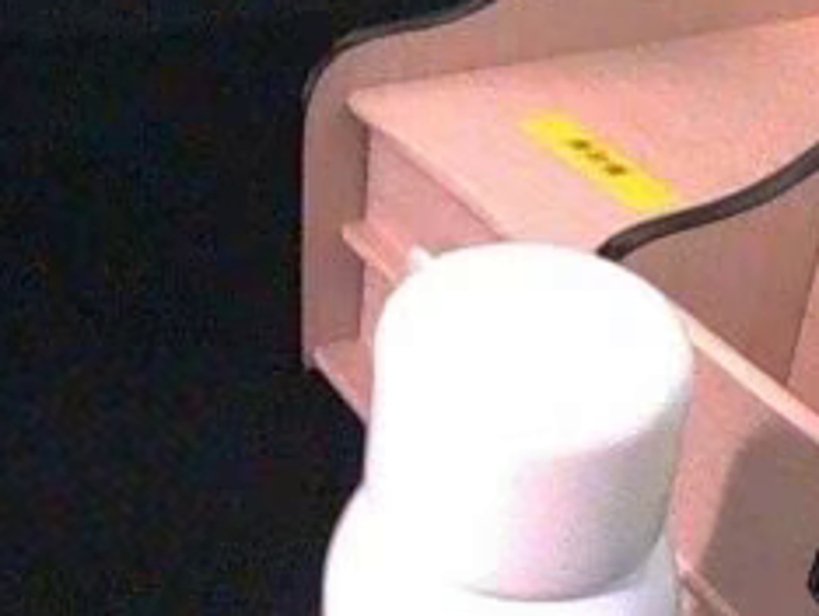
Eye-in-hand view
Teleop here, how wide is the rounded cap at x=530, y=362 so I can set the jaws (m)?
That'd be about 0.032 m.
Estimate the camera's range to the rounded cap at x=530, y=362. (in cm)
About 14.4 cm from the camera.
